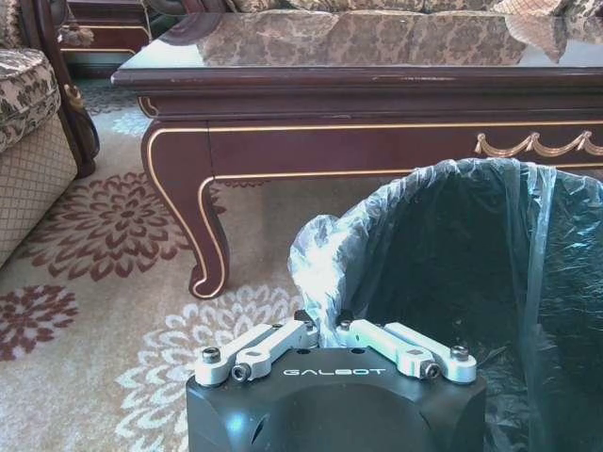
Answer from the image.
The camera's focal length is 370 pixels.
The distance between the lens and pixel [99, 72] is 2.422 m.
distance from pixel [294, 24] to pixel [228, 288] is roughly 0.737 m
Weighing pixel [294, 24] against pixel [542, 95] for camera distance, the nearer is pixel [542, 95].
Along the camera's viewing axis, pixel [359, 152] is 0.698 m out.
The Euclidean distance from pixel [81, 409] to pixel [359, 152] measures 0.683 m.
